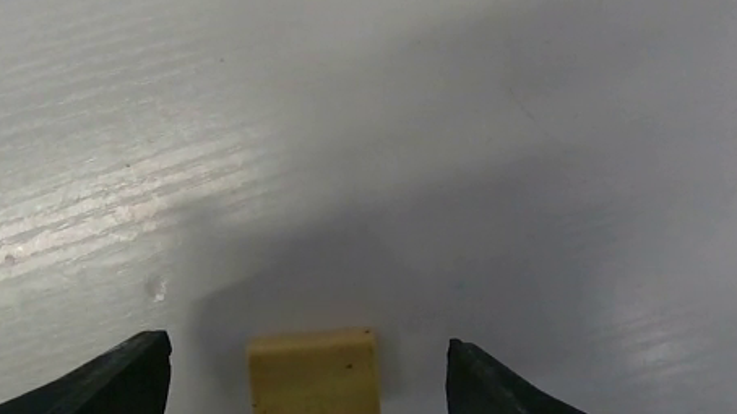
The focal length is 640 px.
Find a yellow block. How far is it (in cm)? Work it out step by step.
Location: (317, 379)
Edge pixels: (250, 384), (376, 372)
Span in pixels = sqrt((376 - 250)^2 + (384 - 372)^2) = 127 px
True span ≈ 3.1 cm
Depth = focal length * true span / span in pixels = 640 * 3.1 / 127 = 15.6 cm
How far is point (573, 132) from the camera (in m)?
0.160
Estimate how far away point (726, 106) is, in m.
0.160
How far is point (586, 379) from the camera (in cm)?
17.3
